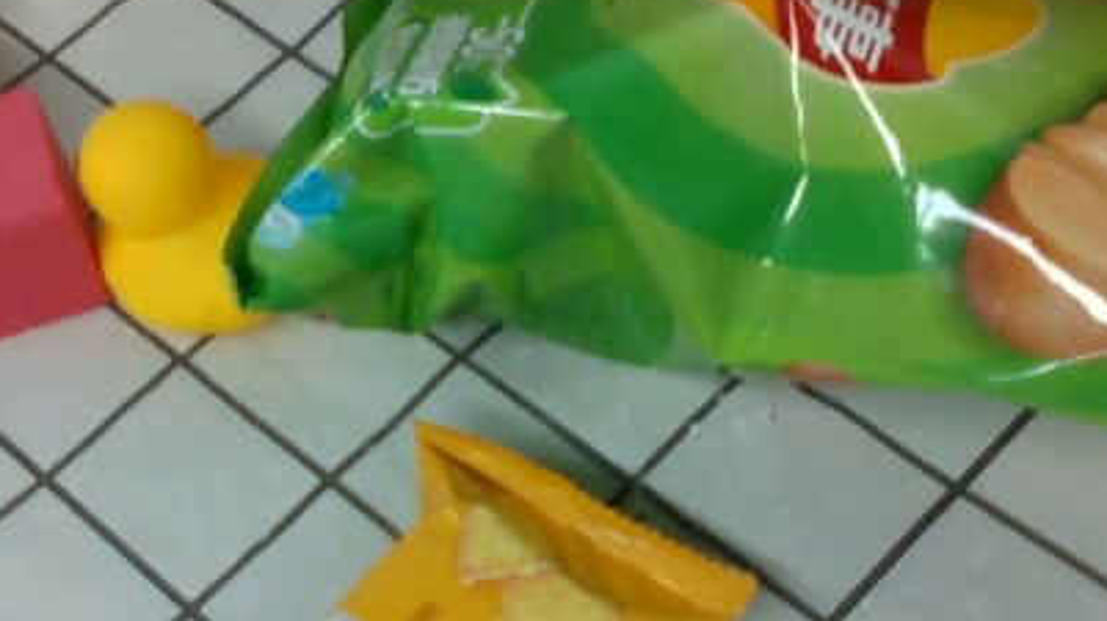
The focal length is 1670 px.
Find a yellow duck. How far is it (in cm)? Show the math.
Location: (167, 194)
Edge pixels: (172, 106), (172, 329)
Size in pixels = 329 - 106 = 223 px
Physical size: about 4.6 cm
Distance = focal length * physical size / size in pixels = 1670 * 4.6 / 223 = 34.4 cm
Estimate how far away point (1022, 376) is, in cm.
27.3
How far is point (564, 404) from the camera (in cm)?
34.2
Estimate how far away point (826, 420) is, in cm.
33.2
